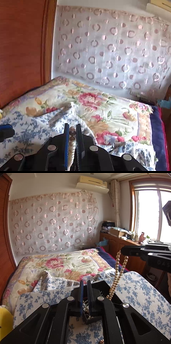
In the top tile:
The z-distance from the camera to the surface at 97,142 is 634 millimeters.
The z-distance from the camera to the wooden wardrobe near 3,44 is 665 millimeters.
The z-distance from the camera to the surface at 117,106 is 1128 millimeters.
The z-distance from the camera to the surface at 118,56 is 1840 millimeters.
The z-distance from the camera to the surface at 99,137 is 685 millimeters.
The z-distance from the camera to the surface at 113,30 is 1704 millimeters.
